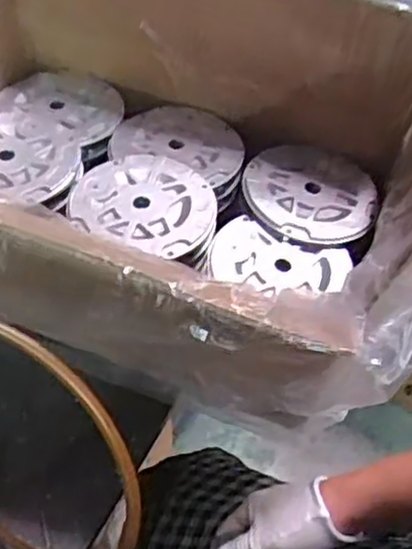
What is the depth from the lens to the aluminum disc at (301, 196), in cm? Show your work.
Opposite edges: (243, 196), (378, 196)
Real size across the line of sight ≈ 13.5 cm
Size in pixels = 378 - 243 = 135 px
Focal length ≈ 710 px
Distance from the camera = focal length · real size / size in pixels = 710 · 13.5 / 135 = 71.0 cm
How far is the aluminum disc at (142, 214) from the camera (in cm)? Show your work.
Opposite edges: (79, 179), (216, 229)
Real size across the line of sight ≈ 13.9 cm
Size in pixels = √((216 - 79)² + (229 - 179)²) = 146 px
Distance from the camera = focal length · real size / size in pixels = 710 · 13.9 / 146 = 67.6 cm
